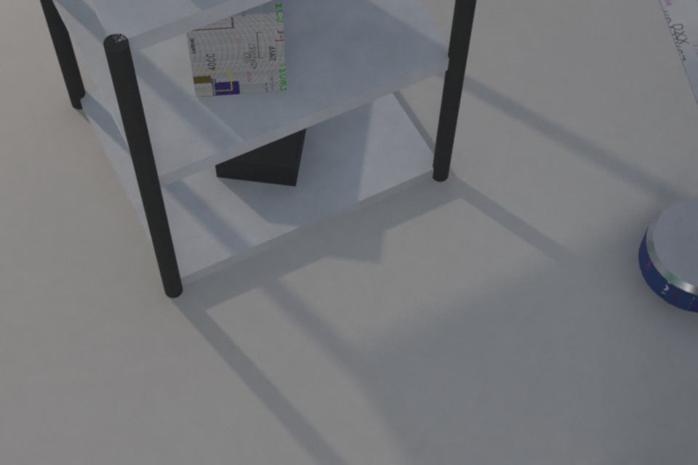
(1) What's the range from the camera to the surface at (267, 41), in cm? Number only.
Solution: 76.0
(2) Quick one: depth of the surface at (406, 80), in cm? Number only.
Solution: 81.9
(3) Is it more than 200 cm from the camera to the surface at (19, 367)?
Solution: Nope.
